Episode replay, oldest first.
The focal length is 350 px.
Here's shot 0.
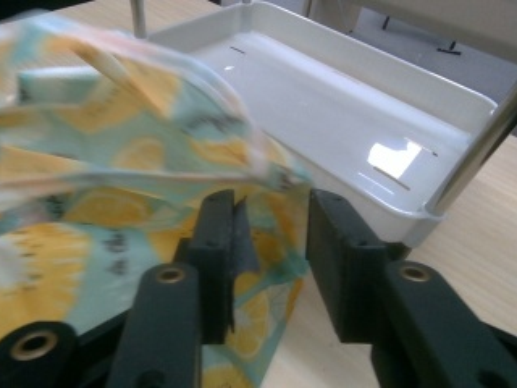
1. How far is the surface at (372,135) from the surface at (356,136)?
17mm
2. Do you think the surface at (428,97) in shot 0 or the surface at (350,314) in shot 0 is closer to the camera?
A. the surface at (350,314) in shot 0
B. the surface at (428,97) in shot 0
A
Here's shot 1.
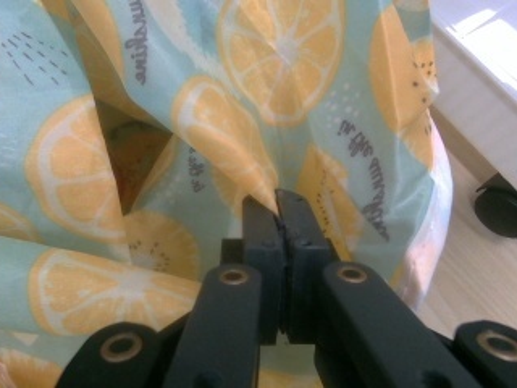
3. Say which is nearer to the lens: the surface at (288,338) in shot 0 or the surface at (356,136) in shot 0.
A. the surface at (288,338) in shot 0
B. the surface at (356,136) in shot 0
A
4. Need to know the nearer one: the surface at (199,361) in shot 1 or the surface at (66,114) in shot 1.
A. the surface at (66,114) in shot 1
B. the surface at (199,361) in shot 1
B
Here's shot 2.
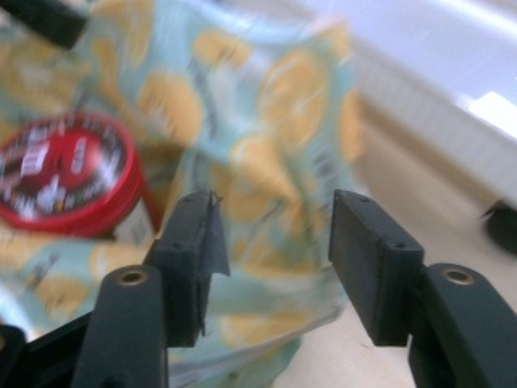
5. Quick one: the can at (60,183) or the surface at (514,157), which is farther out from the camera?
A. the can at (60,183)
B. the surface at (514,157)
B
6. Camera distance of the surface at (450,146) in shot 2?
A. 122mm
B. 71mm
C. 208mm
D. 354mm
C
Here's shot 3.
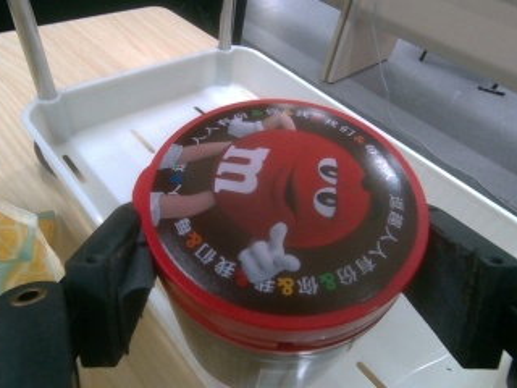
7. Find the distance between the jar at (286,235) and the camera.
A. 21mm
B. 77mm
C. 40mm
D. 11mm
B
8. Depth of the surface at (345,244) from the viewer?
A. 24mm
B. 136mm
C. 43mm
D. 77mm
D
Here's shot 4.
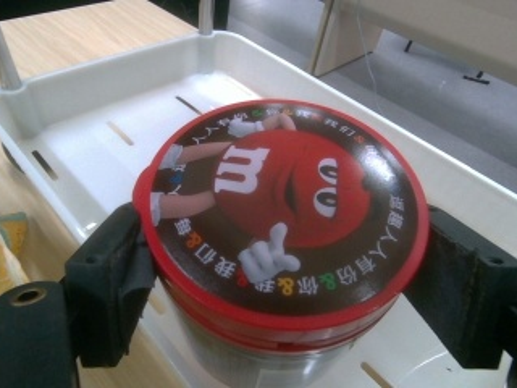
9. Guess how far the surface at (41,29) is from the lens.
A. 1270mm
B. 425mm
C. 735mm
B
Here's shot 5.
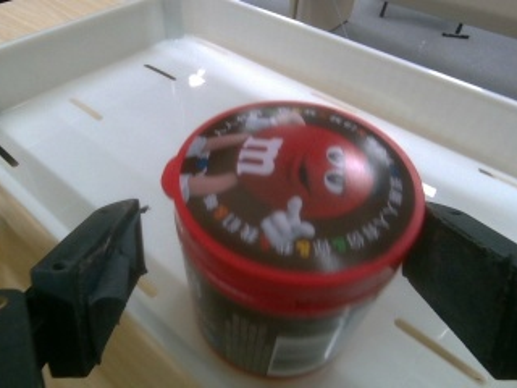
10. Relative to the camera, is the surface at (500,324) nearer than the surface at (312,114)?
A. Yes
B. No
A
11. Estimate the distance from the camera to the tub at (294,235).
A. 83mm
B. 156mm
A
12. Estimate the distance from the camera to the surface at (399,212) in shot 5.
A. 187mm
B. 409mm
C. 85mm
C
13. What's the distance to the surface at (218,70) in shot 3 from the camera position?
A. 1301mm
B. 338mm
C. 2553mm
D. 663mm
B
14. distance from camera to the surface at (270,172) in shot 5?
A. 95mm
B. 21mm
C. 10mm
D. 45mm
A
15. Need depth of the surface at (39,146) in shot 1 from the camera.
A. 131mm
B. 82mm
B
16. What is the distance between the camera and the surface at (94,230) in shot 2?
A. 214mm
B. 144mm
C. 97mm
B
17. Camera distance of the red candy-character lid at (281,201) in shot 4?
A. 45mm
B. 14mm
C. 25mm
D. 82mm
D
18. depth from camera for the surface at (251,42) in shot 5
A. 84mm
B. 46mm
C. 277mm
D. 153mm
C
